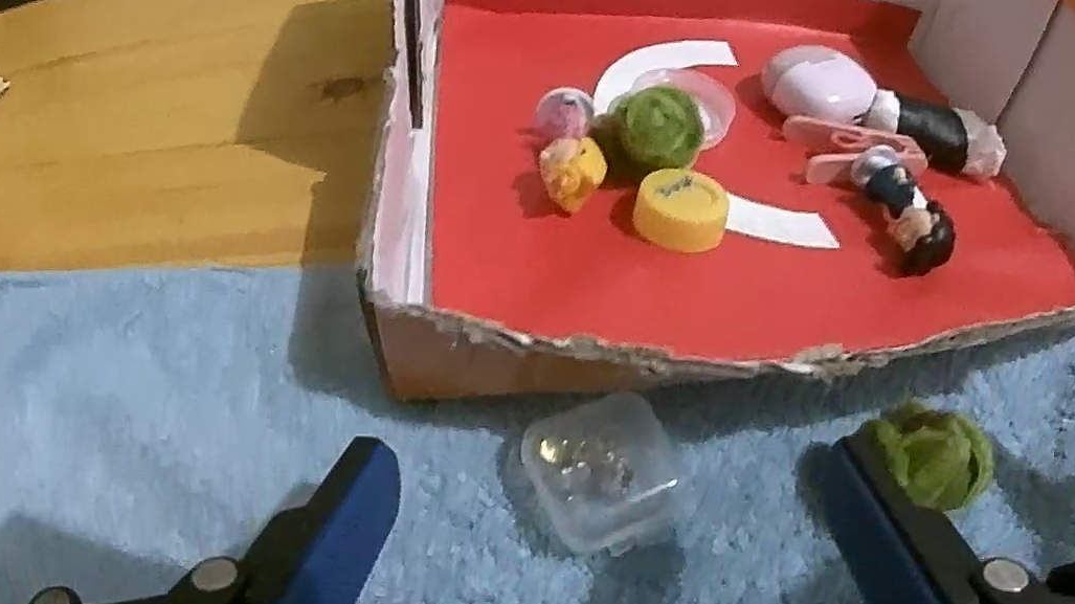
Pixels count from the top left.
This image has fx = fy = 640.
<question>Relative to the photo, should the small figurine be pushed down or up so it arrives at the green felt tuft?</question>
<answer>Down</answer>
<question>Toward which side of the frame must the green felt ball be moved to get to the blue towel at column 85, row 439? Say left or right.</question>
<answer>Left</answer>
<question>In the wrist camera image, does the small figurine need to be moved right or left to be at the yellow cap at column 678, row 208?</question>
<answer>Left</answer>
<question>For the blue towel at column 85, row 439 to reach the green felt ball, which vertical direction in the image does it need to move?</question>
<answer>Up</answer>
